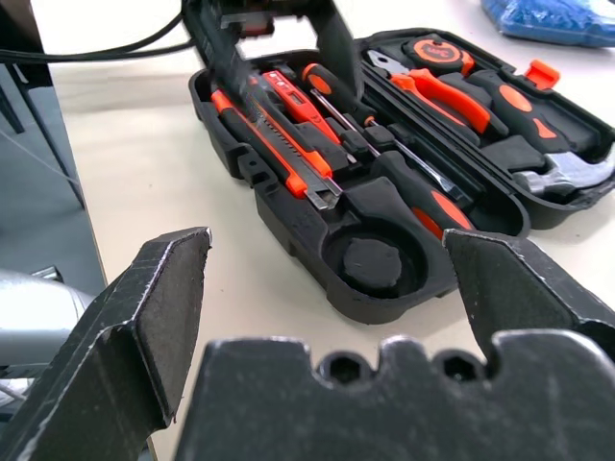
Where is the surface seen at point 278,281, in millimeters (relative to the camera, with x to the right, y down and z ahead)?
(-14, 30, 218)

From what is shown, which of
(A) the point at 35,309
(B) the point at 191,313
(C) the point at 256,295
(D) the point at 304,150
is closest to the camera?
(B) the point at 191,313

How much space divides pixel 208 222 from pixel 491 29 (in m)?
0.511

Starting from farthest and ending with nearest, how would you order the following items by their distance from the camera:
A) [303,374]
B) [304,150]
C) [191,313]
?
[304,150], [191,313], [303,374]

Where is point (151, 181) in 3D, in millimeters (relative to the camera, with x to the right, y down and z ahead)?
(-104, -33, 259)

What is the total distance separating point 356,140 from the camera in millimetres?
273

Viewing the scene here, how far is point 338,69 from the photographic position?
0.253 metres

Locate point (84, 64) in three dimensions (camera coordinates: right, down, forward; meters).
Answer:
(-0.202, -0.152, 0.346)

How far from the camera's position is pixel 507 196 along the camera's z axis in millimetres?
239

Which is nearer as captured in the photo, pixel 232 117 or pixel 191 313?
pixel 191 313

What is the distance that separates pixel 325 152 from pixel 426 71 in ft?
0.476

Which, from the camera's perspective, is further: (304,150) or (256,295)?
(304,150)

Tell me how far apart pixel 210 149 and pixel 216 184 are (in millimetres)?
40

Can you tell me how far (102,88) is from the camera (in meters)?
0.325

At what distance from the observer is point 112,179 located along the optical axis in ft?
0.842

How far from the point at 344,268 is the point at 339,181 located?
0.076m

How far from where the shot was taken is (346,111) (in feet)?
0.998

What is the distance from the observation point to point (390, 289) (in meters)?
0.202

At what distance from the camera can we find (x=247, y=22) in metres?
0.232

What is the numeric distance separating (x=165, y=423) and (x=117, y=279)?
0.090 feet

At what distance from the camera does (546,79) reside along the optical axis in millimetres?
347

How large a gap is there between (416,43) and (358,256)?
272mm

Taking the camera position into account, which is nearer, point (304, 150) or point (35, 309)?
point (304, 150)
